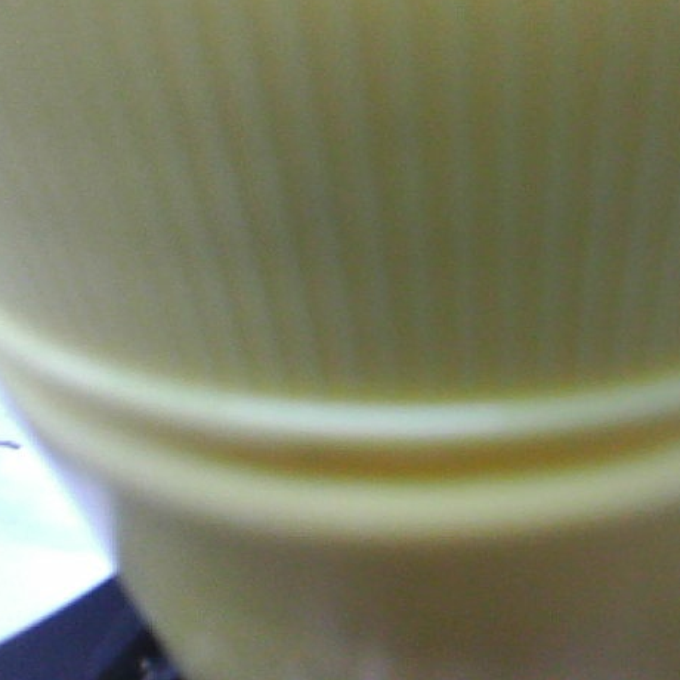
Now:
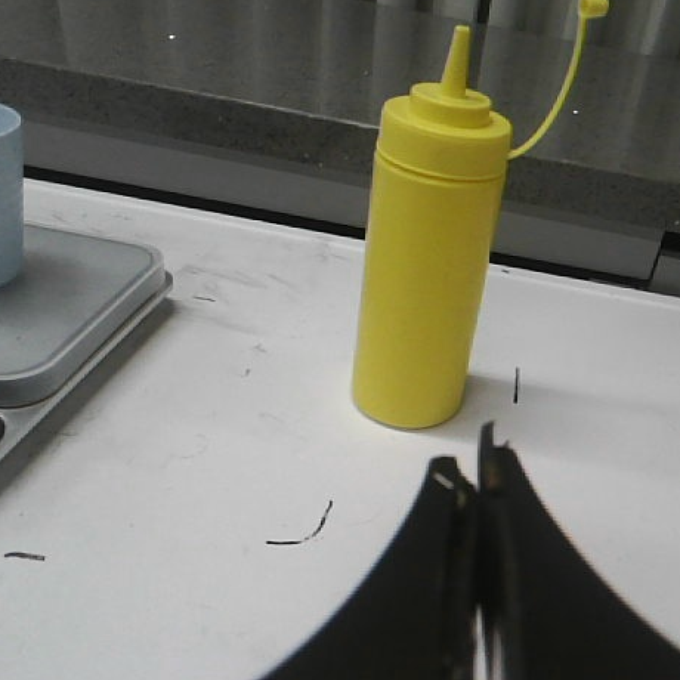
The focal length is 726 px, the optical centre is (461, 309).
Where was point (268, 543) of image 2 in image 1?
out of view
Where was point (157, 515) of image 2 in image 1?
out of view
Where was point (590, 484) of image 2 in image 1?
out of view
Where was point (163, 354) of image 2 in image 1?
out of view
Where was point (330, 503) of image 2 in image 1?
out of view
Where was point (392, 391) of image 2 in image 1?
out of view
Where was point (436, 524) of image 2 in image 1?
on the gripper
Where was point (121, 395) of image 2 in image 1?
out of view
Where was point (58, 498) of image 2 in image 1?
out of view
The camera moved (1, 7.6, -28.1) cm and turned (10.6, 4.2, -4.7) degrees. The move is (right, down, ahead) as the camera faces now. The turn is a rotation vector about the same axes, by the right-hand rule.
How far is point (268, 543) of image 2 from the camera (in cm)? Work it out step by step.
Match in image 1: out of view, so can't triangulate
Depth by eye ≈ 31.3 cm
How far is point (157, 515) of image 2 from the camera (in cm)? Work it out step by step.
Match in image 1: out of view, so can't triangulate
Depth by eye ≈ 31.6 cm
